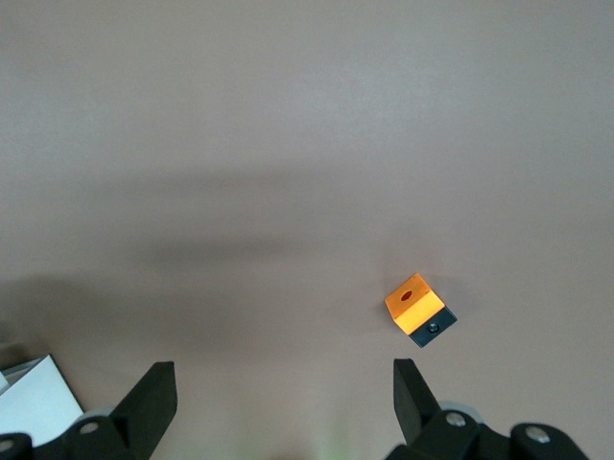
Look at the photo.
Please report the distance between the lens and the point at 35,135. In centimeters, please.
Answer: 55.0 cm
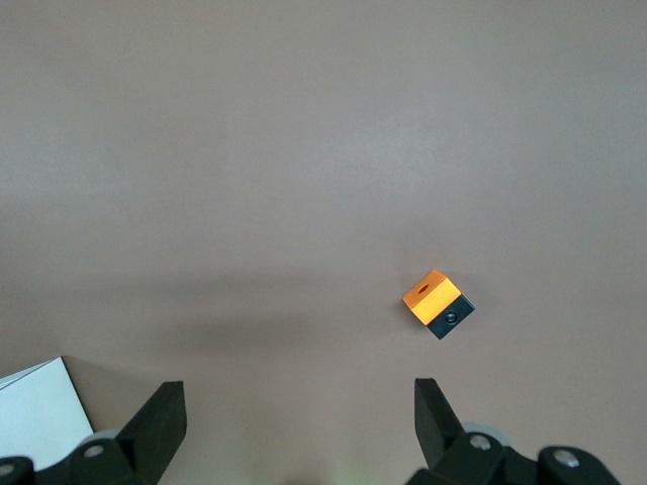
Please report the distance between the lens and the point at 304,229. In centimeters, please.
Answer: 63.7 cm
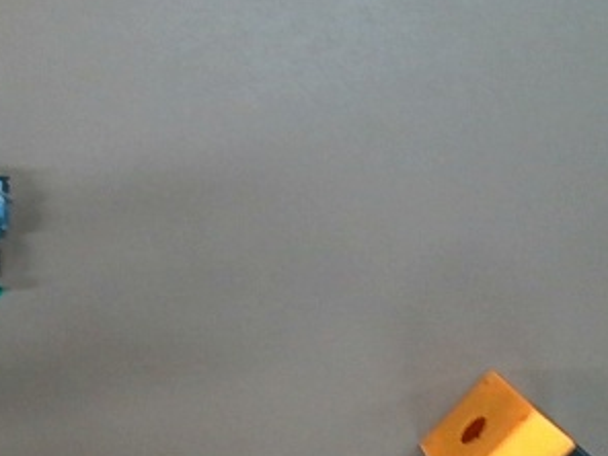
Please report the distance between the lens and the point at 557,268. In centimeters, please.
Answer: 54.5 cm
